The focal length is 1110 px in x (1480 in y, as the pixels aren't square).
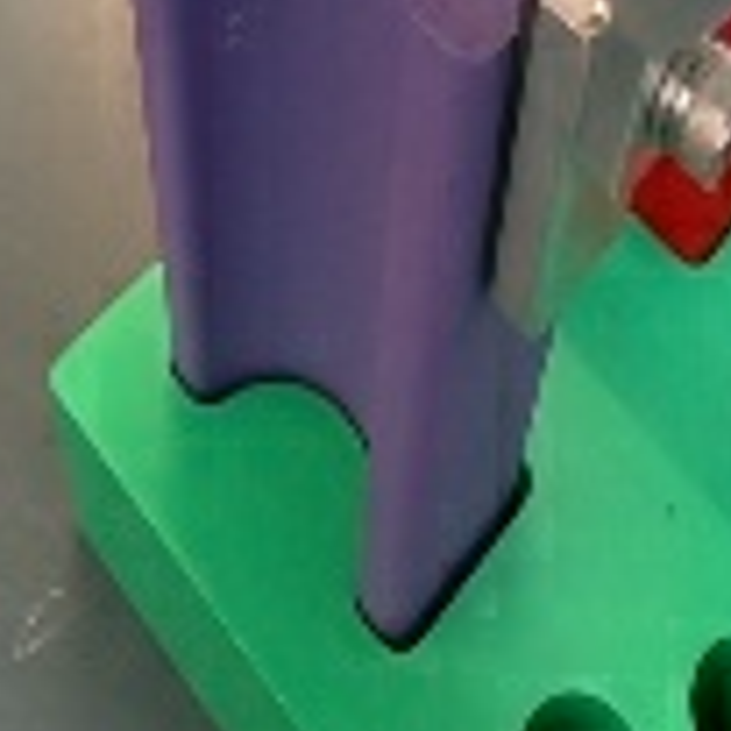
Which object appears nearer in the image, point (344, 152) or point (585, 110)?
point (585, 110)

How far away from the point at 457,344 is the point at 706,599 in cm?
8.2

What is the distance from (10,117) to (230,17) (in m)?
0.15

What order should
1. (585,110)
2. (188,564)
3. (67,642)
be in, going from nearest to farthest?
(585,110), (188,564), (67,642)

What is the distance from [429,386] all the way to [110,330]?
85 mm

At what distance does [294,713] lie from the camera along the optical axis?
0.18 meters

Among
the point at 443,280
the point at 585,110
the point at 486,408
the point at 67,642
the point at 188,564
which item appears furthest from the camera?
the point at 67,642

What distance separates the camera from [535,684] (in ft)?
0.63

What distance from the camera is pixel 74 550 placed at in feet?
0.80

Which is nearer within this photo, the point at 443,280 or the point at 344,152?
the point at 443,280

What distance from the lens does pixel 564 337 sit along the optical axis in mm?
219

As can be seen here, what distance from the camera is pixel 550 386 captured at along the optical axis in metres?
0.21

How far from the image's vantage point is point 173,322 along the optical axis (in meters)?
0.20

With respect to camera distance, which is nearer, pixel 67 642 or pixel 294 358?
pixel 294 358

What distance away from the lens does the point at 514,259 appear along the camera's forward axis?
0.13m

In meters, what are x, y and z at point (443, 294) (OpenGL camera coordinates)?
(0.009, 0.007, -0.134)

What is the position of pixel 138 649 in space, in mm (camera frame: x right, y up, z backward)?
(-49, -45, -238)

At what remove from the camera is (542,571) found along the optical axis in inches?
7.87

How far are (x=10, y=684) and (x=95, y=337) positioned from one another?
0.06 m

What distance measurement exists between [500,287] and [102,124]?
18.2cm

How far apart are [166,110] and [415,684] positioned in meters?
0.08

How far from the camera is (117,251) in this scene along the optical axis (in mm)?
276

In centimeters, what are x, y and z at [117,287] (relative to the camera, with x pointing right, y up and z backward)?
(-6.2, 1.5, -27.2)
